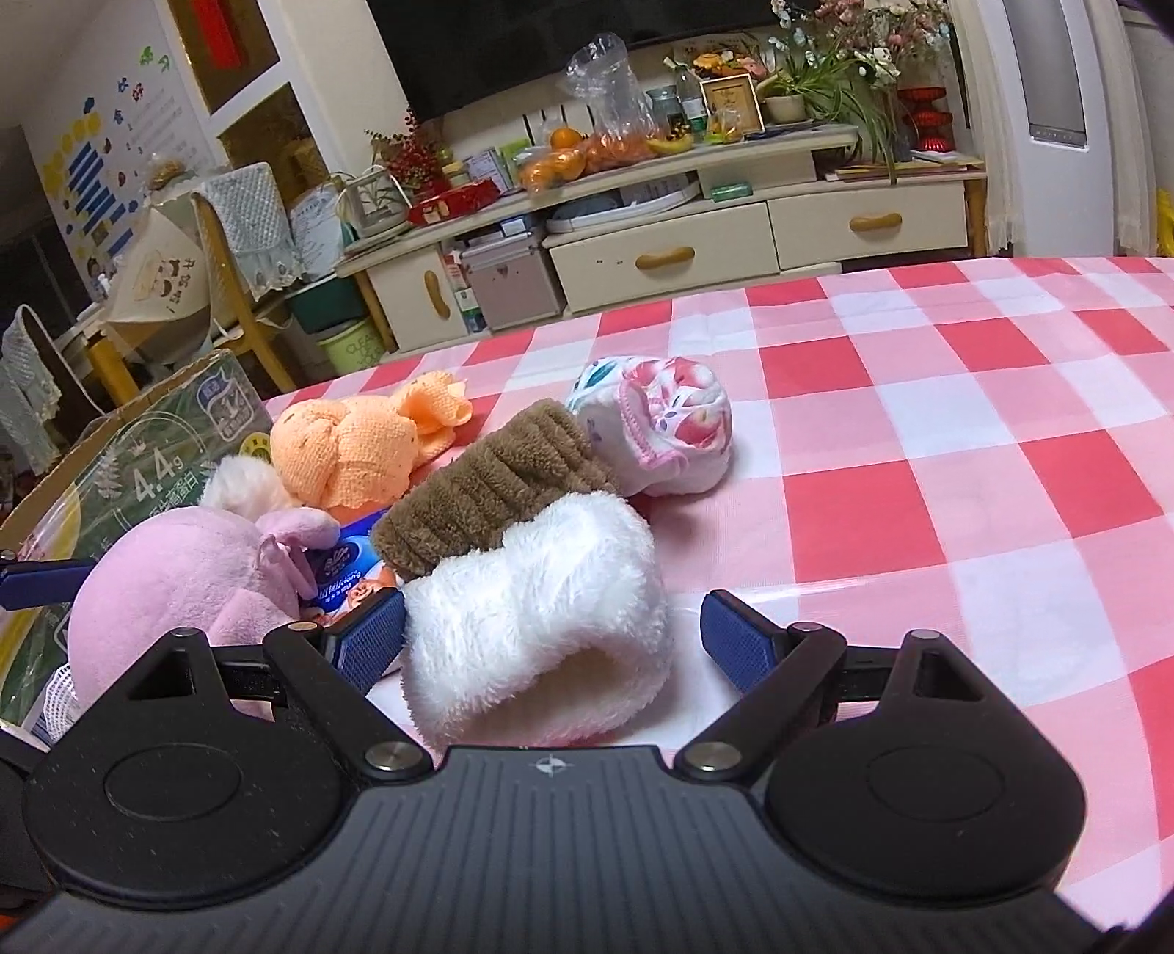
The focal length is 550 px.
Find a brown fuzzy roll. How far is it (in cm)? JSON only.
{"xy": [519, 468], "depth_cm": 15.2}
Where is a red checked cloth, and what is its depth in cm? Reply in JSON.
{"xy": [955, 442], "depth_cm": 16.7}
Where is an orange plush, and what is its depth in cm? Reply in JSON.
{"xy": [348, 455], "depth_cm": 22.6}
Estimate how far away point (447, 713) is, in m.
0.105
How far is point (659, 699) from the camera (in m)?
0.129
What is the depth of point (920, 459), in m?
0.168
